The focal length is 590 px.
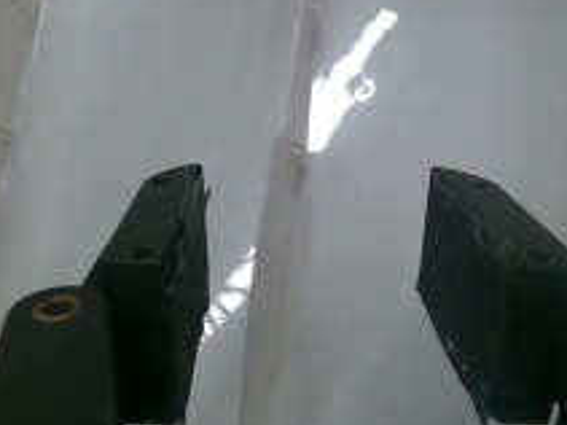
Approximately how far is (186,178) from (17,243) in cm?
8.3

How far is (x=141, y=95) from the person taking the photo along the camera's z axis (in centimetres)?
16.4

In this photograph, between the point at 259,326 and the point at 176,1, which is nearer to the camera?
the point at 259,326

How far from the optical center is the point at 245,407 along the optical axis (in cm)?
14.4

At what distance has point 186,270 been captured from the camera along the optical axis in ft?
0.29

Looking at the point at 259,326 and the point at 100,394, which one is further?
the point at 259,326

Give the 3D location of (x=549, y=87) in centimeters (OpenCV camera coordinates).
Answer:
(6.8, -3.2, 15.1)

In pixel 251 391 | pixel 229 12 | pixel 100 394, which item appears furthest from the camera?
pixel 229 12

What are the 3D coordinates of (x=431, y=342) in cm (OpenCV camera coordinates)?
(3.6, 3.2, 14.2)

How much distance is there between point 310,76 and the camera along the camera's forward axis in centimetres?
15.9

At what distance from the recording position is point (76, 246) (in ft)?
0.52

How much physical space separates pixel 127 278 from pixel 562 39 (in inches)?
5.18

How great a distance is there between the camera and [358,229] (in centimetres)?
14.9

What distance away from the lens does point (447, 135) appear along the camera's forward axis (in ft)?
0.50

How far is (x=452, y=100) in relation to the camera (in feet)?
0.50

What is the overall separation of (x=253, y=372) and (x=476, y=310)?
2.94 inches

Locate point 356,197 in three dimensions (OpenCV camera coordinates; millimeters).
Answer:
(19, -4, 151)

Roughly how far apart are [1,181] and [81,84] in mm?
35

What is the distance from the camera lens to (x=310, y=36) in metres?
0.16

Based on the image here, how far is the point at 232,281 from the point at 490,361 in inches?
3.23

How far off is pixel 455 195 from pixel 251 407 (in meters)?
0.08

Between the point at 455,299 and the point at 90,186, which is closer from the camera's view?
the point at 455,299

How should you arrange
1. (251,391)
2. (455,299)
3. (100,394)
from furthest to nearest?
(251,391) > (455,299) > (100,394)
